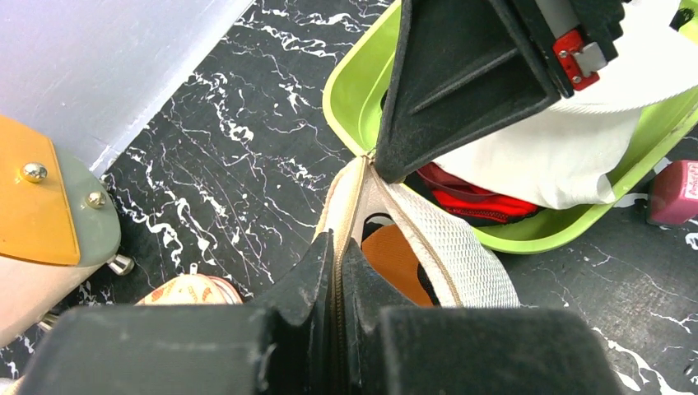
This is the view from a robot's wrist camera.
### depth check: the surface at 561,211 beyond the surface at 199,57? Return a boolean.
False

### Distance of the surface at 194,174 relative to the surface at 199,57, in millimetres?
The distance is about 223 mm.

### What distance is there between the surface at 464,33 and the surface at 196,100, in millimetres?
Somewhere around 512 mm.

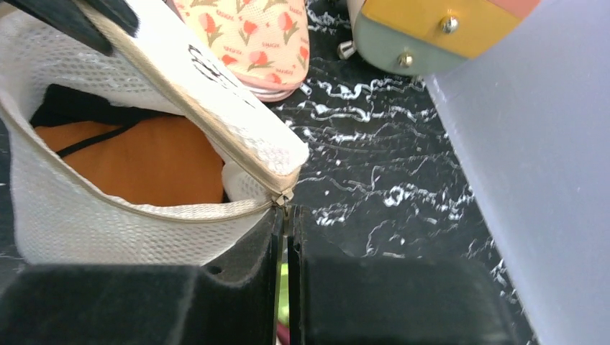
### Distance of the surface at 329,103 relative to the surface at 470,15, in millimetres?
The distance is about 211 mm.

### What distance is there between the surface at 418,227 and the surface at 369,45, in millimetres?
Somewhere around 266 mm.

